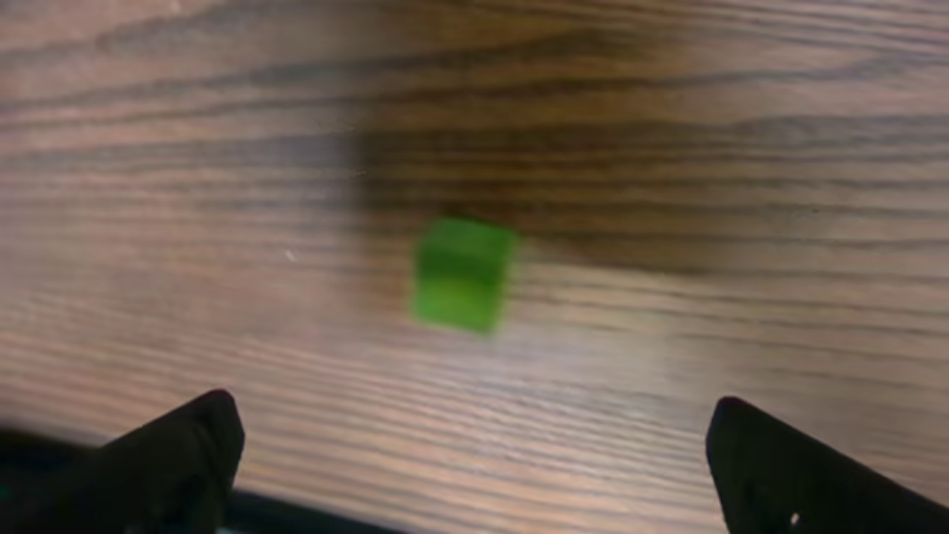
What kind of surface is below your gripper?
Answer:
A brown wood-grain surface
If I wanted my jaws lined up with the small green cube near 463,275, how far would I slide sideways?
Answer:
0.4 centimetres left.
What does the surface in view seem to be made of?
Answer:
It seems to be made of wood, or something with a wood-grain finish.
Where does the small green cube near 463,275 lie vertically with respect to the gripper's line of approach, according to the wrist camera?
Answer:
Target offset 0.7 centimetres up.
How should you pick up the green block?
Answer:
Center your open fingers around it, lower straight down, and close gently on two opposite sides.
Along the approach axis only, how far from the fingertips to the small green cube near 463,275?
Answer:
4.9 centimetres in the pointing direction.
